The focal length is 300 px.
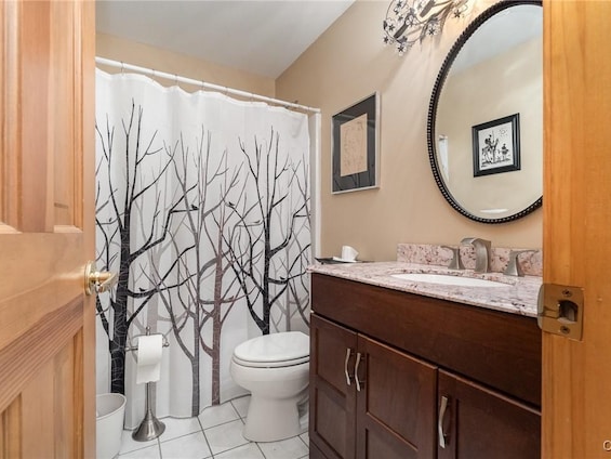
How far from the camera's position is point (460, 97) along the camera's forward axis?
128 centimetres

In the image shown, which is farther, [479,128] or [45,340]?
[479,128]

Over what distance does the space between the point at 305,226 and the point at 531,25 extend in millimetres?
1474

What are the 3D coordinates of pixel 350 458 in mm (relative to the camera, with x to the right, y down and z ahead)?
(166, 838, 1099)

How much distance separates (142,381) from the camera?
4.85 feet

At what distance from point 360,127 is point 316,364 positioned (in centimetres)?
130

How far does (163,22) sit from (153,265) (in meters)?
1.62

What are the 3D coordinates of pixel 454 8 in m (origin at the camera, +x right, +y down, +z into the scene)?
(0.63, -0.94, 1.28)

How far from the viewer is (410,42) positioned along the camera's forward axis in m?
1.46

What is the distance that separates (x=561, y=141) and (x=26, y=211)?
699 mm

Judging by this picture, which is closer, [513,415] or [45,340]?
[45,340]

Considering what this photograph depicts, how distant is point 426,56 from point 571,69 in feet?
4.02

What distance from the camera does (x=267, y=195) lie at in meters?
1.93

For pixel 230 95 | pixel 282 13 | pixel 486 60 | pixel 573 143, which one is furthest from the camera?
pixel 230 95

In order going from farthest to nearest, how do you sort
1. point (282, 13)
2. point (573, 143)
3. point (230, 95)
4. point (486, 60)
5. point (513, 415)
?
point (230, 95), point (282, 13), point (486, 60), point (513, 415), point (573, 143)

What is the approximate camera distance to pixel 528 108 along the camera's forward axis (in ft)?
3.50

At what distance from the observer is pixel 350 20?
1.83 meters

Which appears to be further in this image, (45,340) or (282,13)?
(282,13)

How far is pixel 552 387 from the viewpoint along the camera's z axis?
391 millimetres

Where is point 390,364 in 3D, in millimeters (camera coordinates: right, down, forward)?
(269, 424, 946)

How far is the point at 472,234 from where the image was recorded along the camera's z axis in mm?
1234

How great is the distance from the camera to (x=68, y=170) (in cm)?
57

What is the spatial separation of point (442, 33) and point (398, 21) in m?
0.27
